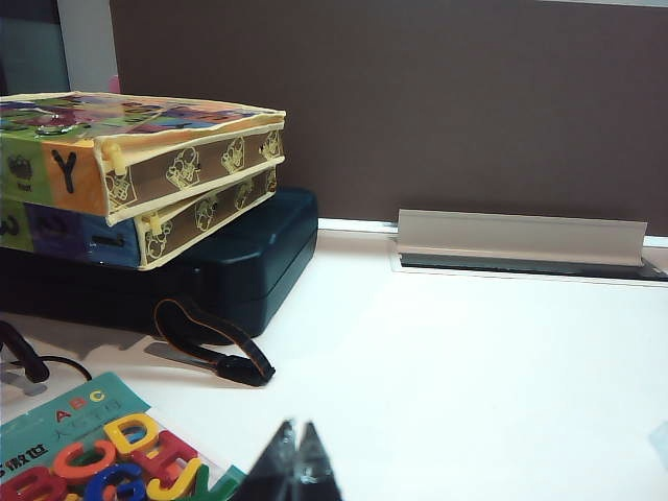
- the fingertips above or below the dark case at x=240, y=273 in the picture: below
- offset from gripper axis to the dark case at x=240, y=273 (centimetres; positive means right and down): -9, 14
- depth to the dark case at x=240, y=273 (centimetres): 43
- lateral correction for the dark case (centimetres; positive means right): -9
